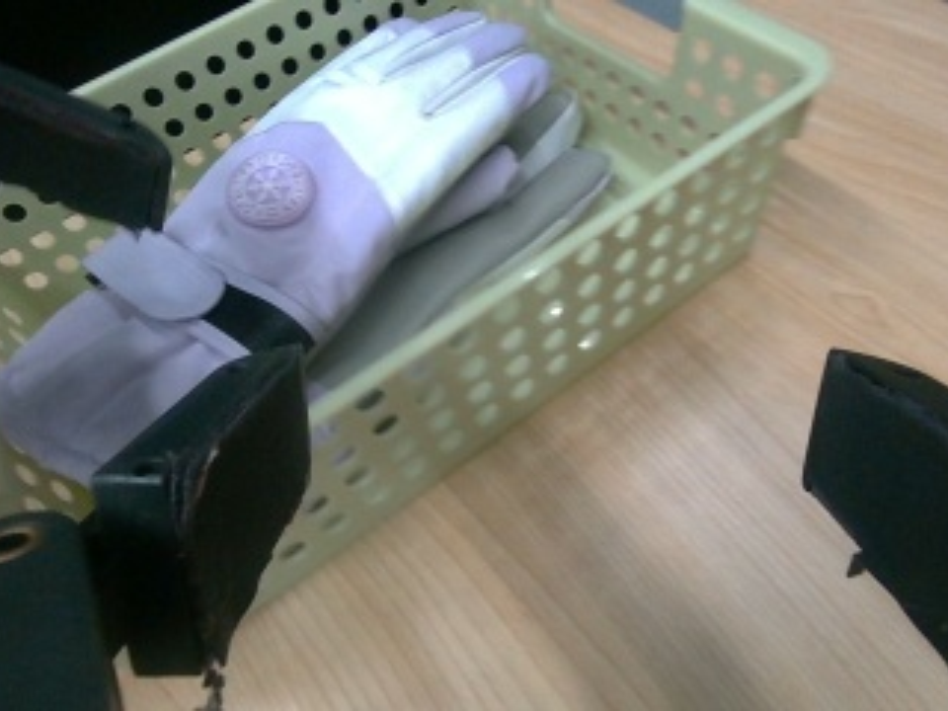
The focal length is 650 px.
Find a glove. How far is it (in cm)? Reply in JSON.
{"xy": [282, 232], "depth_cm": 22.1}
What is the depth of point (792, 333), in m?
0.240
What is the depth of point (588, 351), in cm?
22.8
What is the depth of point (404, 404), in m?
0.178
